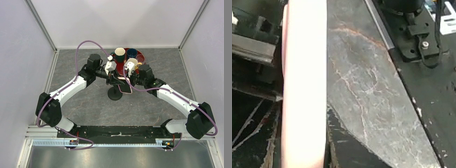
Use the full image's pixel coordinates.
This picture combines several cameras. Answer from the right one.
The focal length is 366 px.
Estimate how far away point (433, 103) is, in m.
0.45
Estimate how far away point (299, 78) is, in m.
0.10
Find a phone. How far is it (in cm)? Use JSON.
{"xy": [303, 82], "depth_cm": 10.3}
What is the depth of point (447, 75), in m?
0.48
